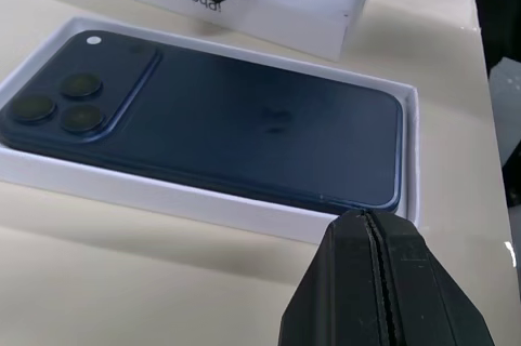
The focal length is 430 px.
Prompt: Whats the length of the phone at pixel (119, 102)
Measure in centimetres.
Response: 15.4 cm.

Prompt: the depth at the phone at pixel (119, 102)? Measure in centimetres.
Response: 17.0 cm.

